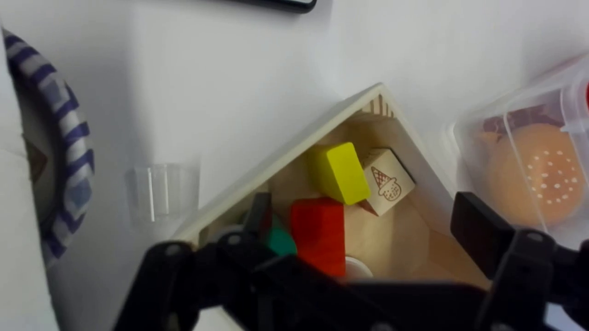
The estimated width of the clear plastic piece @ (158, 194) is 43mm.
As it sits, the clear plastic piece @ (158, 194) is 18mm tall.
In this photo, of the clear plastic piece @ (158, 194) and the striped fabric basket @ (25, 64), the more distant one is the clear plastic piece.
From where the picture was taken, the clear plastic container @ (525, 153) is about 219mm away.
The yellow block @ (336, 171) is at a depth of 172mm.
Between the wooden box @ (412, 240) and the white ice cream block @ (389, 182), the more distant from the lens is the wooden box.
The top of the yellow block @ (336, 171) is 60mm above the table.
